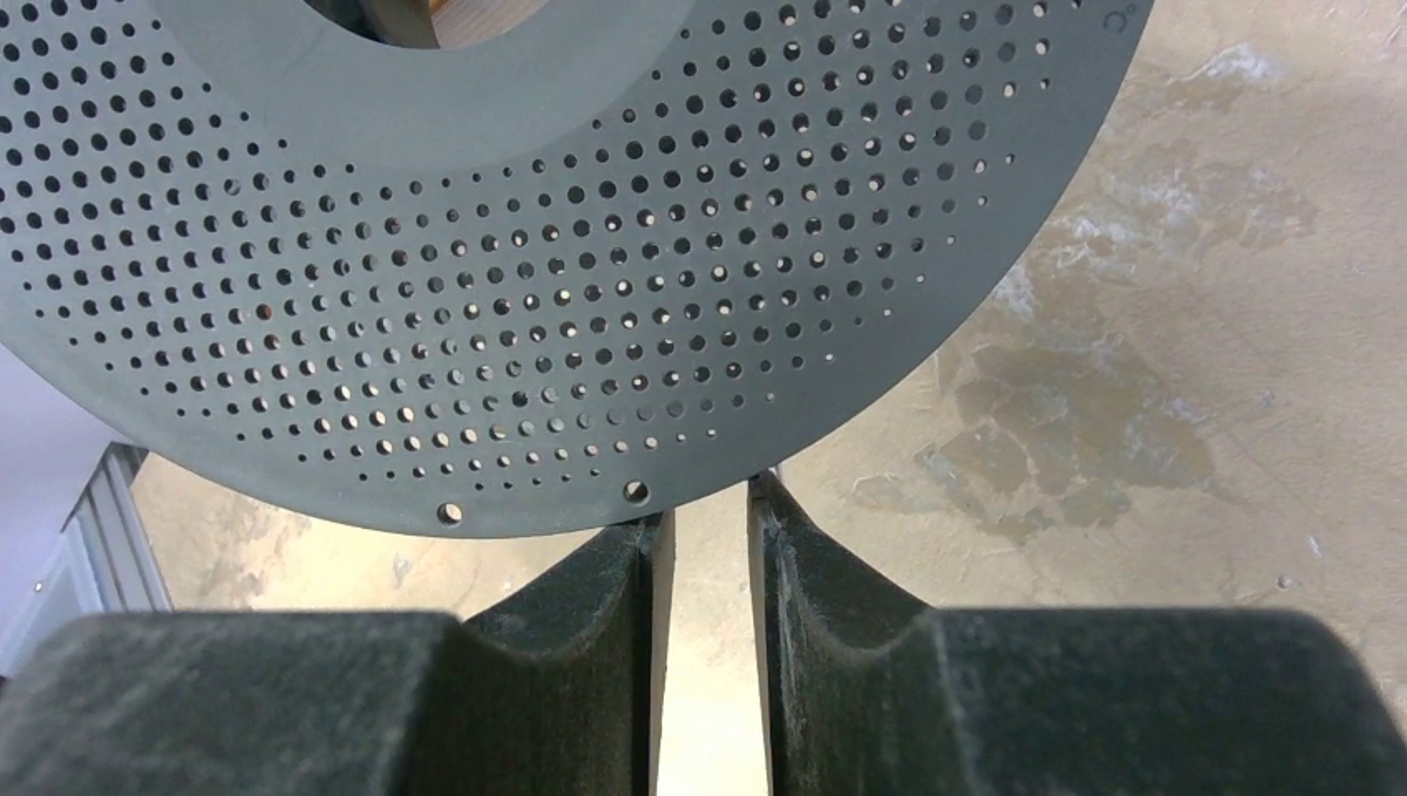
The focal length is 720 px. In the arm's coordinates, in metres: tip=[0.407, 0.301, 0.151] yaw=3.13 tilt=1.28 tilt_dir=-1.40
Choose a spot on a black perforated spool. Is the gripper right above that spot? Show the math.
Black perforated spool: pixel (481, 291)
Going straight down, the gripper lands at: (708, 483)
Error right in the image ≈ 0.001 m
Error up in the image ≈ 0.016 m
Image right, in the arm's axes = (cos(yaw), sin(yaw)) = (cos(3.13), sin(3.13)) = (-1.000, 0.012)
Image up, in the arm's axes = (-sin(yaw), cos(yaw)) = (-0.012, -1.000)
Move = error right * image right + error up * image up = 0.001 * (-1.000, 0.012) + 0.016 * (-0.012, -1.000) = (-0.001, -0.016) m
New position = tip + move = (0.407, 0.301) + (-0.001, -0.016) = (0.406, 0.285) m
Length of the move = sqrt((-0.001)^2 + (-0.016)^2) = 0.016 m
Lined up (within 0.02 m)? 0.016 < 0.02, so yes
